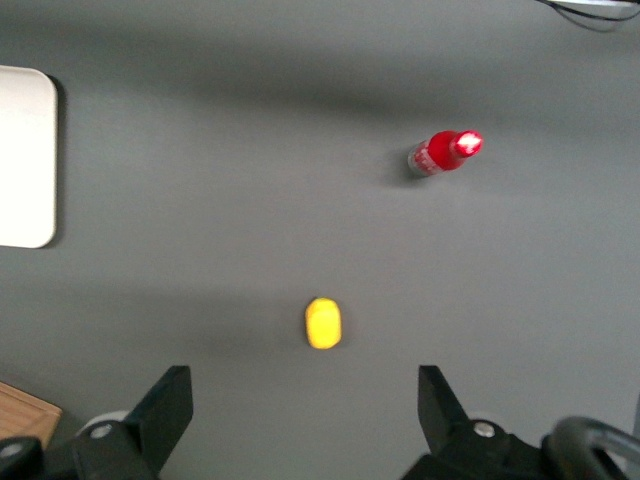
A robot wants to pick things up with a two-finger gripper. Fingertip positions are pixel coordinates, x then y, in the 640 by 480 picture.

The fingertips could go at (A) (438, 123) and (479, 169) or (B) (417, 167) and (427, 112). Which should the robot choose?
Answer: A

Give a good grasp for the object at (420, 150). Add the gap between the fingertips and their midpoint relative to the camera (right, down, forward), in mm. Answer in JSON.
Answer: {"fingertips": [[447, 127], [461, 169]], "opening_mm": 51, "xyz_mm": [149, -105, 441]}

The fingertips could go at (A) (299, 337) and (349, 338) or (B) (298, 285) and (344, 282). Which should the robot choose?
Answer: A

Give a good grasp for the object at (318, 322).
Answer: [[300, 321], [346, 319]]

